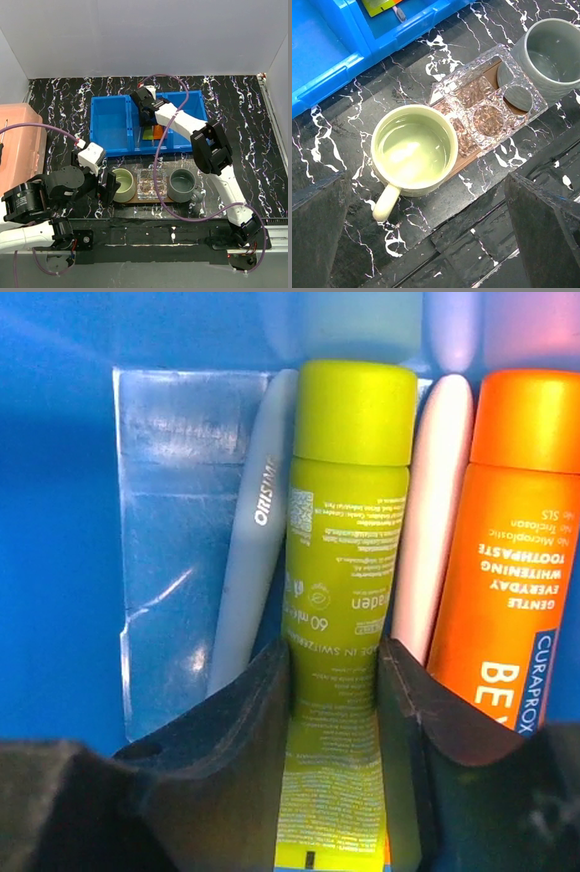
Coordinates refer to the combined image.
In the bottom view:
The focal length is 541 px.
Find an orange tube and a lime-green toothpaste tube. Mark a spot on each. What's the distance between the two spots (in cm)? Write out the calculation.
Orange tube: at (510, 549), depth ≈ 12.9 cm
Lime-green toothpaste tube: at (342, 526), depth ≈ 12.3 cm
Offset across the image ≈ 4.1 cm
Depth offset = 12.9 − 12.3 = 0.6 cm
Total distance = √(offset across the image² + depth offset²) = √(4.1² + 0.6²) = 4.1 cm
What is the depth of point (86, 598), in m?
0.140
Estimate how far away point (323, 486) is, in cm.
12.2
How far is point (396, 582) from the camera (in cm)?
15.1
